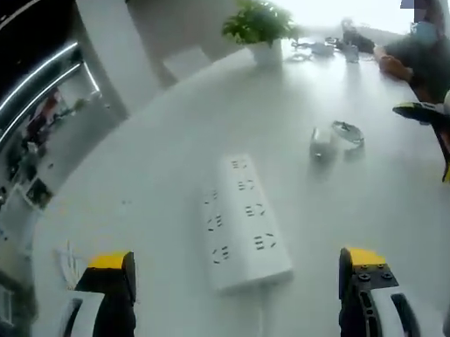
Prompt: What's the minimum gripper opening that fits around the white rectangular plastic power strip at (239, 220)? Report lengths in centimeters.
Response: 9.1

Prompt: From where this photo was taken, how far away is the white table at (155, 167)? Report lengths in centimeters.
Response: 40.8

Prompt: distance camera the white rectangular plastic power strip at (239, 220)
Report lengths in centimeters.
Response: 21.6

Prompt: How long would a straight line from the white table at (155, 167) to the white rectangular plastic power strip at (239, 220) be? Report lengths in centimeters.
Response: 27.6

